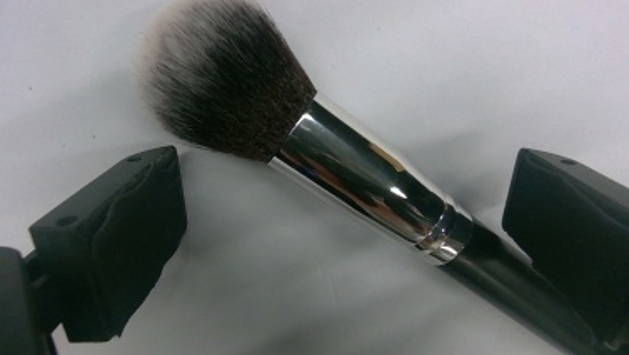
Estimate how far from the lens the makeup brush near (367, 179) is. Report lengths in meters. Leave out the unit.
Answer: 0.081
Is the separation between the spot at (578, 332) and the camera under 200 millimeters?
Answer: yes
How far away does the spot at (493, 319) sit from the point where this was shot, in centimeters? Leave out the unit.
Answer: 10.8
